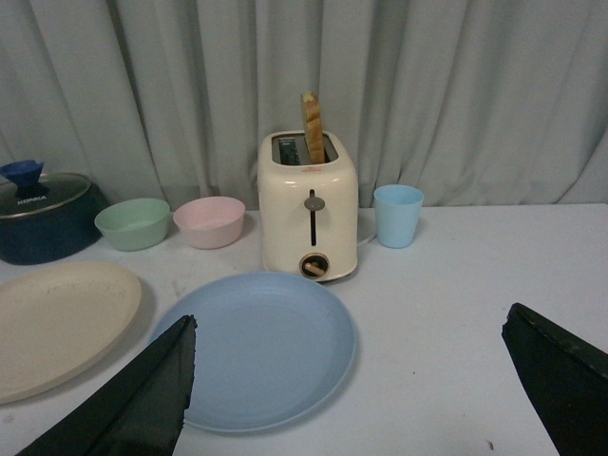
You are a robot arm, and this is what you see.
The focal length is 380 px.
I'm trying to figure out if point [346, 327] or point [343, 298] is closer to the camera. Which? Pretty sure it's point [346, 327].
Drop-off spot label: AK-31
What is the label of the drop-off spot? The drop-off spot is labelled AK-31.
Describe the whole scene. A white table stands in front of a pale grey curtain, with a cream toaster holding a piece of bread near the middle. Around it are a blue plate, a beige plate, a green bowl, a pink bowl, a light blue cup and a dark pot with a lid. Two dark gripper fingers reach in from the bottom of the view.
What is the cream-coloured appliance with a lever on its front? A toaster.
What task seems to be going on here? The gripper seems to be working at a table of kitchen items, perhaps to make toast or set out dishes, but the exact task isn't clear.
